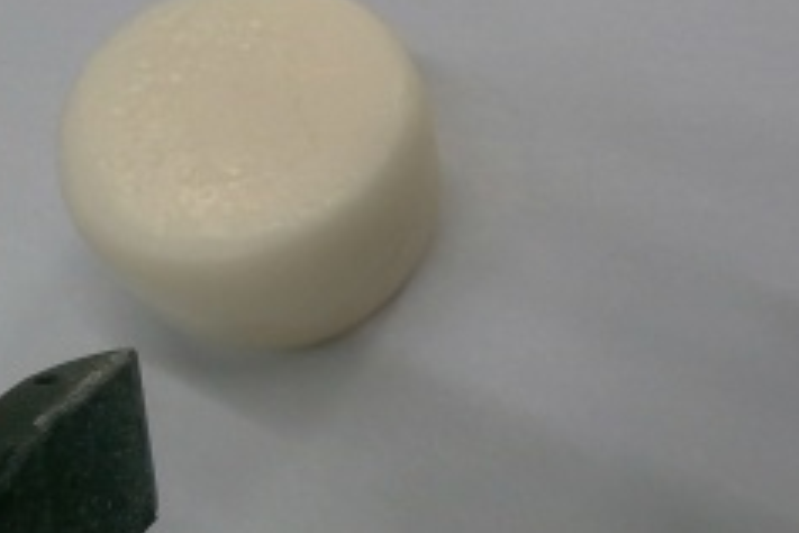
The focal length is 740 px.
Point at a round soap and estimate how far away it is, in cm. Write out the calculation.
Position in the image: (251, 146)
Endpoints: (62, 163), (436, 163)
Span in pixels = 436 - 62 = 374 px
Real span ~ 6.2 cm
Depth = focal length * real span / span in pixels = 740 * 6.2 / 374 = 12.3 cm
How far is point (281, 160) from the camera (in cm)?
11.6
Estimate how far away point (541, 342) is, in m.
0.137
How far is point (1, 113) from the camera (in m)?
0.169
